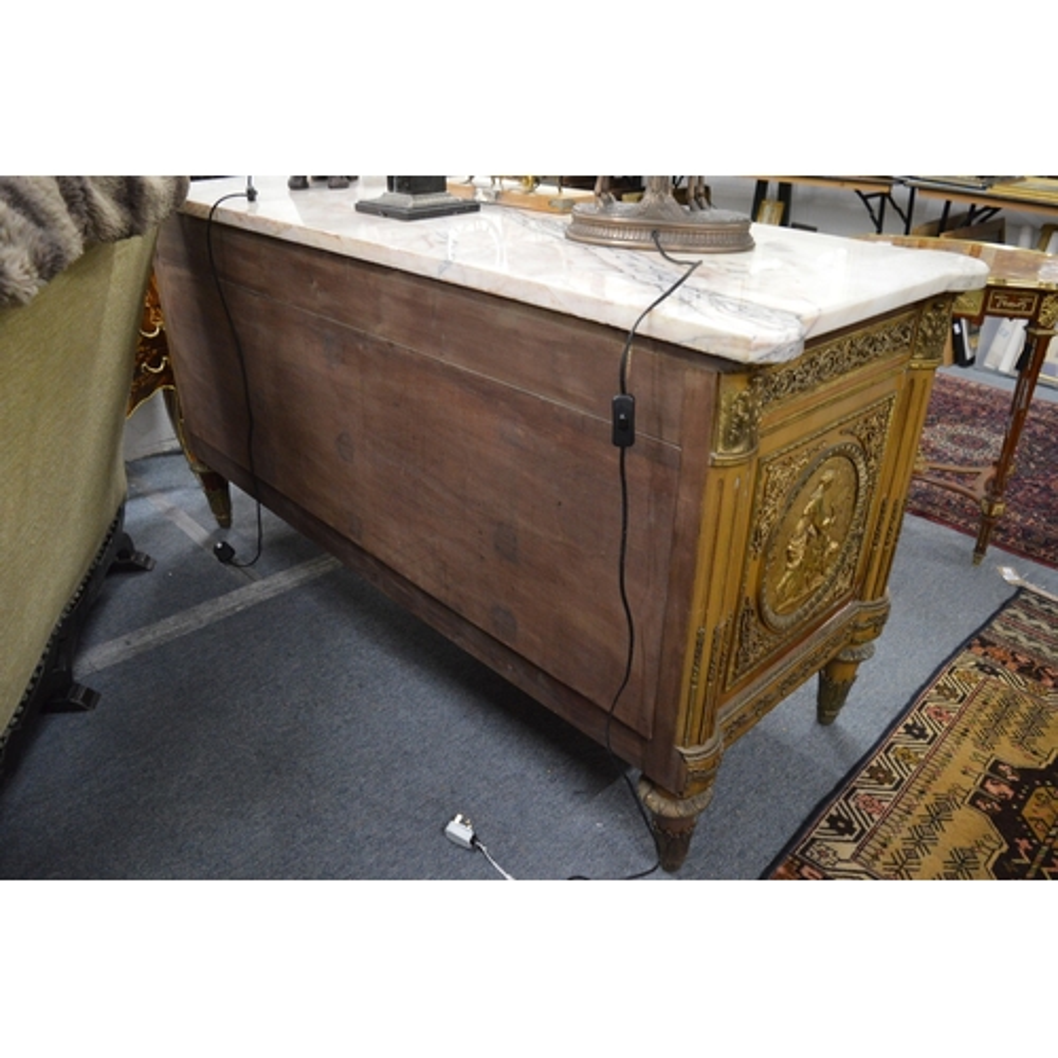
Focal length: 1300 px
Give me a length estimate for the black plinth @ 417,199.
[1] 0.7 ft
[2] 1.5 ft
Answer: 1
Width of the tapered leg @ 673,822 please.
[1] 0.6 ft
[2] 0.3 ft
Answer: 2
